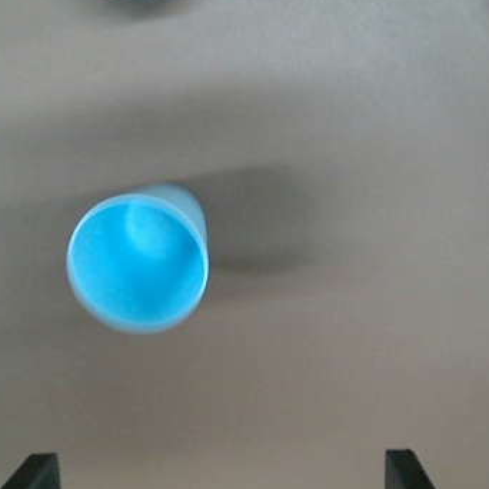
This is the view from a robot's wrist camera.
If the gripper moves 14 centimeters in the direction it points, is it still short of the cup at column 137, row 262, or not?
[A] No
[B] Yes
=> [B] Yes
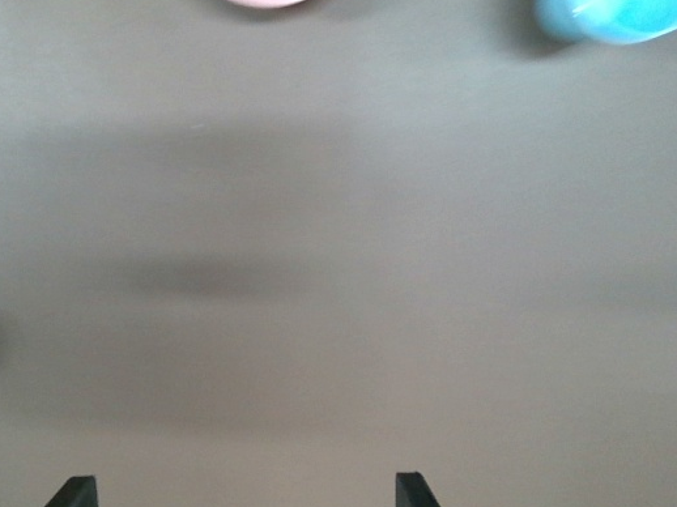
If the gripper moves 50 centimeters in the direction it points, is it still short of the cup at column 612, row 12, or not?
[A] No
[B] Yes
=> [A] No
